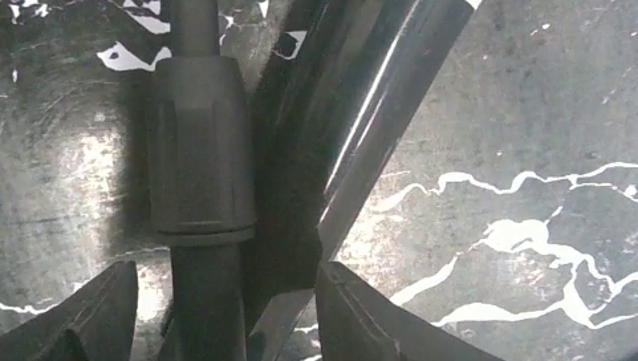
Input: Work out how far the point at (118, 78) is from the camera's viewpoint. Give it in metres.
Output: about 0.159 m
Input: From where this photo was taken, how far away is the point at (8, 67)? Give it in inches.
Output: about 6.0 in
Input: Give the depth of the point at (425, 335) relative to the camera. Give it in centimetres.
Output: about 9.4 cm
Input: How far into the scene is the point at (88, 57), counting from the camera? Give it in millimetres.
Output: about 157 mm
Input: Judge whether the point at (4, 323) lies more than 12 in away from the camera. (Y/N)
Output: N
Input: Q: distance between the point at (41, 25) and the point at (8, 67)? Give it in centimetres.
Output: about 1.5 cm
